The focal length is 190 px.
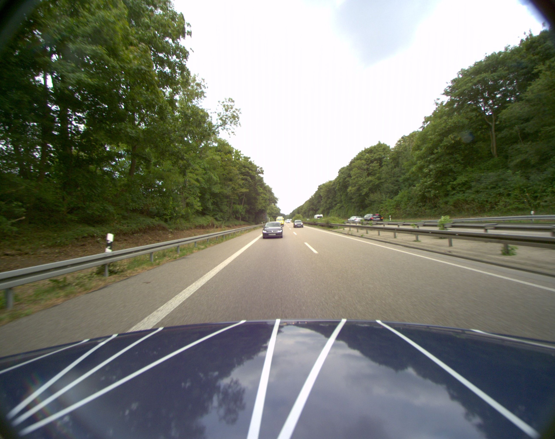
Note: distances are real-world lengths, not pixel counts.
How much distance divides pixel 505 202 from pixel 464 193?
4.81 metres

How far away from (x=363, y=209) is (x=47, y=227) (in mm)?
60870

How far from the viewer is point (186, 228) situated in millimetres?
18302

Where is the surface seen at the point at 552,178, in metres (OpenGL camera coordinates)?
(24.36, 3.85, -17.33)

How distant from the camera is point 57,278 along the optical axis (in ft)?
14.2

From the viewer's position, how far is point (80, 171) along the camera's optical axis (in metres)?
9.56

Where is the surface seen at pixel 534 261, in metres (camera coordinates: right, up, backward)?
(7.48, -1.16, -5.69)

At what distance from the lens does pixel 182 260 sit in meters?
8.68

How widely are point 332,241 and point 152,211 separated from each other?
516 inches

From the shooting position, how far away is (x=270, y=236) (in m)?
16.4

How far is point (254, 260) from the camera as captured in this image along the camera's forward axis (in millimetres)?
8229

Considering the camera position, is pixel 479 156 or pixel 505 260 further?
pixel 479 156

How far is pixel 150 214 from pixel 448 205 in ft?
121

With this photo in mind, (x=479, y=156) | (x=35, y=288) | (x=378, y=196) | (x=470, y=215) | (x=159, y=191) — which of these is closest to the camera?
(x=35, y=288)

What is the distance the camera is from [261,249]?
36.9 feet

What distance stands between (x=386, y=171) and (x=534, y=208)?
102 ft

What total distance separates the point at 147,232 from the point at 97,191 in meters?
4.14

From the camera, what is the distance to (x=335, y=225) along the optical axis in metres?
24.1

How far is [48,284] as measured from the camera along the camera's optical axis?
4.15 m

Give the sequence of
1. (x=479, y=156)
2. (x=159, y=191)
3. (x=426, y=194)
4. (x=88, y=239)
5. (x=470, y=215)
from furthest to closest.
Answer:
1. (x=479, y=156)
2. (x=426, y=194)
3. (x=470, y=215)
4. (x=159, y=191)
5. (x=88, y=239)

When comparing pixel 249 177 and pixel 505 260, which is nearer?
pixel 505 260

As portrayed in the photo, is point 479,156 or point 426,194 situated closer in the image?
point 426,194

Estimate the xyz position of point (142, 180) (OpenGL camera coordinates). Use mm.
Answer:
(-9319, 2786, -13299)
